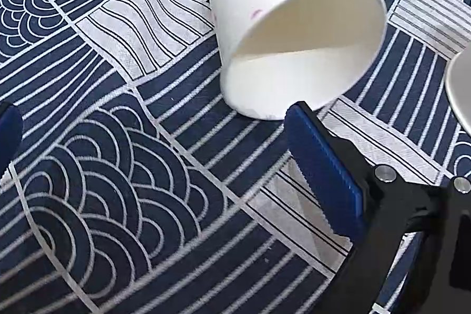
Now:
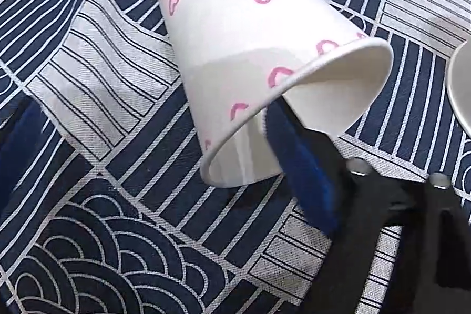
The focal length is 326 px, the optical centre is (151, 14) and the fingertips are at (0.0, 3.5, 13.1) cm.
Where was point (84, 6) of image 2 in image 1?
out of view
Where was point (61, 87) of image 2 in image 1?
[108, 25]
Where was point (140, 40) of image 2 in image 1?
[182, 1]
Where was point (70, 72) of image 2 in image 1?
[118, 13]
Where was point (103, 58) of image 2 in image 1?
[149, 6]
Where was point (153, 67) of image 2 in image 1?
[190, 21]
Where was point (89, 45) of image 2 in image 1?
out of view
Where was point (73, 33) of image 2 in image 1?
out of view
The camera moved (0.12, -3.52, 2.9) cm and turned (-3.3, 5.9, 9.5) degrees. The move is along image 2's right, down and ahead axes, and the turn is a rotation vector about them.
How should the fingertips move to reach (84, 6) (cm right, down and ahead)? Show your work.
Same point in image 1: out of view, so can't triangulate
Depth ≈ 17.9 cm
Right of the camera = (x − centre x) × depth / focal length = (84 − 151) × 17.9 / 326 = -3.7 cm
Down from the camera = (y − centre y) × depth / focal length = (6 − 14) × 17.9 / 326 = -0.4 cm
From the fingertips = (right, down, depth) − fingertips = (-3.7, -0.4, 17.9) − (0.0, 3.5, 13.1) = (-3.7, -3.9, 4.8) cm
Between the fingers? no
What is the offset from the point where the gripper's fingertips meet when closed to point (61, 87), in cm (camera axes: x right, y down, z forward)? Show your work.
Same point in image 1: (108, 25)
Lens distortion: small
Without the rotation = (108, 25) rotated by (3.3, -5.9, -9.5) degrees = (74, 16)
Parallax in y = 16 − 87 = -71 px
Pixels from centre = 16 − 14 = 2 px
Depth = (focal length × move down − pixels from centre × move ahead) / parallax = (326 × (-3.52) − 2 × 2.9) / (-71) = (-1147.52 − 5.8) / (-71) = -1153.32 / (-71) = 16.2 cm
Right of the camera ≈ -4.7 cm
Down from the camera ≈ 3.8 cm
From the fingertips = (right, down, depth) − fingertips = (-4.7, 3.8, 16.2) − (0.0, 3.5, 13.1) = (-4.7, 0.3, 3.1) cm
Between the fingers? no
